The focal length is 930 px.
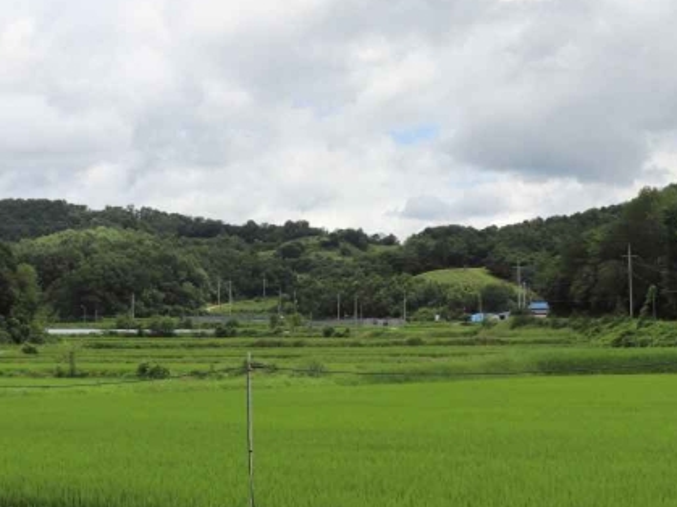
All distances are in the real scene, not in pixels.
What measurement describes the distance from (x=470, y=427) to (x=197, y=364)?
29.0 metres

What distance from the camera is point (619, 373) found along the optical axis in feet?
120

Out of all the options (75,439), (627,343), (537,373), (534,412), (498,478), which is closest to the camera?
(498,478)

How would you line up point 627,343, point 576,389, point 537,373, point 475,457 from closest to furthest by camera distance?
1. point 475,457
2. point 576,389
3. point 537,373
4. point 627,343

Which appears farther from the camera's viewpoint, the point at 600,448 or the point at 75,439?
the point at 75,439

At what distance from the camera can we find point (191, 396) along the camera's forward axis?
2476cm

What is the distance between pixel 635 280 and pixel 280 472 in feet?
241

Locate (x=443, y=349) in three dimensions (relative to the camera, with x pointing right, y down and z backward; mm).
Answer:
(6002, 5499, -53477)

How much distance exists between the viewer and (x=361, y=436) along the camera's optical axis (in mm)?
14110

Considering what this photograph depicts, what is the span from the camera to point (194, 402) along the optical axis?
22.1m

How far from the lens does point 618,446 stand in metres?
12.3

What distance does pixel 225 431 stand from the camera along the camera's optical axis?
15.0 m

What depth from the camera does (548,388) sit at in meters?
26.2

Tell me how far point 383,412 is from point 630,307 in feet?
203

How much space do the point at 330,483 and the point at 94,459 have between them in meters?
3.67

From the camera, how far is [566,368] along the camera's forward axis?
38.2 meters

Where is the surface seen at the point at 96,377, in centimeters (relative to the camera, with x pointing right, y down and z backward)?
(-969, 495, -3742)

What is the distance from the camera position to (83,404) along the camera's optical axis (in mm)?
22777

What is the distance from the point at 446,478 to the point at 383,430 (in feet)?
17.2

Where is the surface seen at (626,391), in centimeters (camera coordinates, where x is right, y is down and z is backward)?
(734, 353, -2391)

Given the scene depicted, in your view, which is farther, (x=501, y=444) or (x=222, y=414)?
(x=222, y=414)

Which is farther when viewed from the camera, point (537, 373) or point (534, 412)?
point (537, 373)

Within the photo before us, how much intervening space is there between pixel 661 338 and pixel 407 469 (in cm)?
4869
